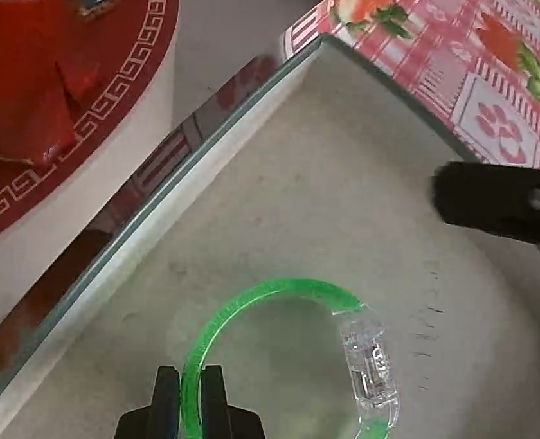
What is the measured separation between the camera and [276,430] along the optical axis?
0.127 meters

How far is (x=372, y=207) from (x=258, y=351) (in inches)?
3.08

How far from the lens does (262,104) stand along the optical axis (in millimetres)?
145

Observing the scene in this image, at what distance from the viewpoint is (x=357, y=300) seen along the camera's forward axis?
0.149 m

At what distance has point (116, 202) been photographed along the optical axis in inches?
4.67

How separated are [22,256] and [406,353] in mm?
388

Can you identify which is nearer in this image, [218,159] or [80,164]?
[218,159]

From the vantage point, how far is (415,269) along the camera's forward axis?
0.165 m

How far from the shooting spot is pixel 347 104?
0.173 m

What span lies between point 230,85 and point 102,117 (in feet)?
0.929

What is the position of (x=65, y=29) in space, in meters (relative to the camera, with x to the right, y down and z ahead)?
(-0.175, -0.183, 0.300)

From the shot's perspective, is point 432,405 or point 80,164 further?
point 80,164

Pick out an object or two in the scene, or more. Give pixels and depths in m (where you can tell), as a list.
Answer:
- bare tabletop (316, 197): 0.163 m
- green bangle (316, 351)

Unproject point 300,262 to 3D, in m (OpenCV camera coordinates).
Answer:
(0.012, 0.016, 0.152)

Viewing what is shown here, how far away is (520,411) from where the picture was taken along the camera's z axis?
16.1 cm

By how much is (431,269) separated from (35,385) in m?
0.167

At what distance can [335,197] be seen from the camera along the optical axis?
166 mm

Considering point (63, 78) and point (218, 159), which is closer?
point (218, 159)
